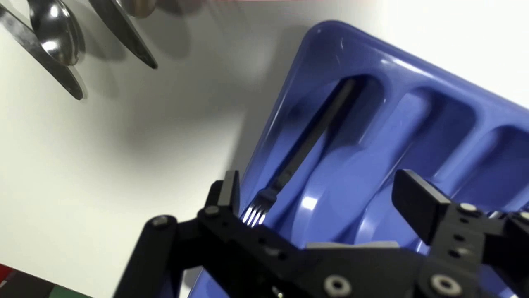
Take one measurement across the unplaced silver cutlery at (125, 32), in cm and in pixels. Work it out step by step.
Actual size ≈ 1.9 cm
Edges: (117, 38), (134, 26)
Apparent size = sqrt((134 - 117)^2 + (38 - 26)^2) = 21 px
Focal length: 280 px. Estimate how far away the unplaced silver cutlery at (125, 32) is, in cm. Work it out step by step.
Depth = focal length * actual size / apparent size = 280 * 1.9 / 21 = 25.3 cm
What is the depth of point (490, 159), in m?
0.266
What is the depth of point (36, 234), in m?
0.369
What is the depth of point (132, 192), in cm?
32.2
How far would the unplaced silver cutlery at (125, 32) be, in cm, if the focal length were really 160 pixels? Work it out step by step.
Depth = focal length * actual size / apparent size = 160 * 1.9 / 21 = 14.5 cm
